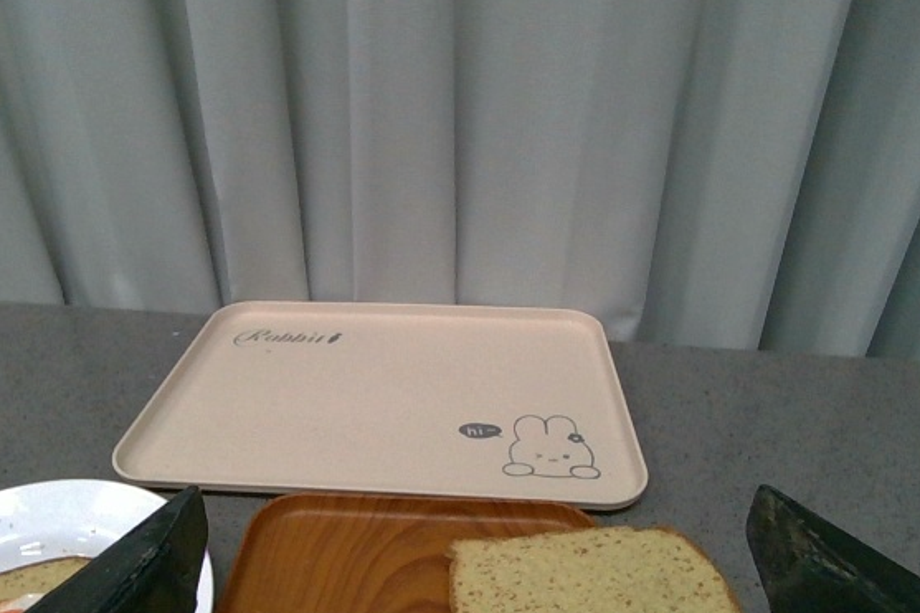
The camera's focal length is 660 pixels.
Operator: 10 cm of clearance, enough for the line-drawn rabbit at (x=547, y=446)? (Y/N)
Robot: Y
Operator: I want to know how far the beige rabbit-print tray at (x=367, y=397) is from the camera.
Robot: 54.9 cm
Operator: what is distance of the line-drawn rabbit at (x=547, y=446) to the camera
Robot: 49.3 cm
